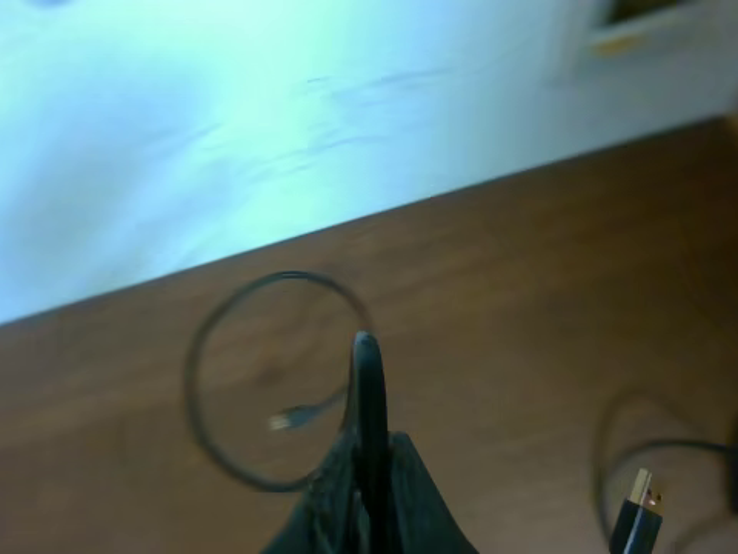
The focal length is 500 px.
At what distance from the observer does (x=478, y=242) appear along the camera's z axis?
55.8 cm

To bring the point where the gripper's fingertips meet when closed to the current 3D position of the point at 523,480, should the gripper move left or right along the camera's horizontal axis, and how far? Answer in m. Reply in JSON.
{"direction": "right", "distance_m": 0.140}

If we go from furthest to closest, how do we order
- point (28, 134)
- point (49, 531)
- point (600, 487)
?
point (49, 531) → point (600, 487) → point (28, 134)

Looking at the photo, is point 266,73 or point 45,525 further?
point 45,525

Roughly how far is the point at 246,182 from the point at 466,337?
27.1cm

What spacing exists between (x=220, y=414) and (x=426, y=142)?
351 mm

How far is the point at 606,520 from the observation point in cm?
42.9

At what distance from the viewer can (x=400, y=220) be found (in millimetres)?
584

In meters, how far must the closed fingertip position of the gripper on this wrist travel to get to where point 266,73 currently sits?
0.359

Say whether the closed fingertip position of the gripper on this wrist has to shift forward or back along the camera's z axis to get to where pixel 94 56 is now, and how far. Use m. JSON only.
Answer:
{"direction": "forward", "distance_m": 0.245}

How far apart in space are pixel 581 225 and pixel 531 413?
0.713 ft

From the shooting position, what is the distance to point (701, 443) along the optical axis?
442 millimetres

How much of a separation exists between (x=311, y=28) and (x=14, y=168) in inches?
10.52

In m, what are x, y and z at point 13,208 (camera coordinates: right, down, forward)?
(-0.317, -0.061, 0.446)

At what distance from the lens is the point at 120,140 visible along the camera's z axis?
410 mm

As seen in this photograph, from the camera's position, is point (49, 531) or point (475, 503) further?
point (49, 531)

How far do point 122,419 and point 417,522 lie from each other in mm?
557

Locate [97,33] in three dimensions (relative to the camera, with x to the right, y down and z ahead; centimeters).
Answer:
(-17.8, -16.0, 32.7)

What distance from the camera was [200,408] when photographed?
20.70 inches

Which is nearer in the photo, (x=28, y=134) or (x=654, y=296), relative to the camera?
(x=28, y=134)

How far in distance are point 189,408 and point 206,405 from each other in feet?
0.061

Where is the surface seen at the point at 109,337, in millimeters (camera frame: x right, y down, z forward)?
(-298, 70, 577)

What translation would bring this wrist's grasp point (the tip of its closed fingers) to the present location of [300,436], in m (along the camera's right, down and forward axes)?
(-0.069, 0.124, 0.404)

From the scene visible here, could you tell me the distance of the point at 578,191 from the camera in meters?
0.567

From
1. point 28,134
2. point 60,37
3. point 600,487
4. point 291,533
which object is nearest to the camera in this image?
point 291,533

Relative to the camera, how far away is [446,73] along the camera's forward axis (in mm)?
431

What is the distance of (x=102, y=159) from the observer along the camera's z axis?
1.382 ft
